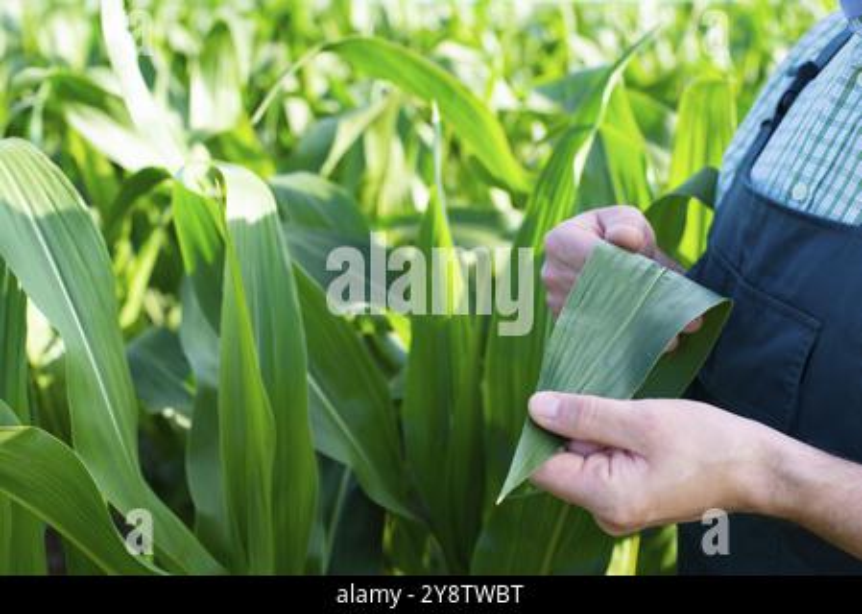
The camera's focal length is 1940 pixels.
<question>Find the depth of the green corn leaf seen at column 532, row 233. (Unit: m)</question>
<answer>Around 1.700 metres.</answer>
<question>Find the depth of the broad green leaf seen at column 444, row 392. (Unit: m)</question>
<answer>Around 1.716 metres.</answer>
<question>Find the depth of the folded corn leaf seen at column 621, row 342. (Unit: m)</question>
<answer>Around 1.380 metres.</answer>
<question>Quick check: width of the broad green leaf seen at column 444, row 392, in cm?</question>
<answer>6.4 centimetres wide.</answer>
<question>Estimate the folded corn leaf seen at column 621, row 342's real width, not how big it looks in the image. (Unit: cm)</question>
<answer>Just about 10.4 centimetres.</answer>
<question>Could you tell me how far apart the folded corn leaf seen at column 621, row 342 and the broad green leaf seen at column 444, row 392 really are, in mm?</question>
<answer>roughly 361 millimetres</answer>
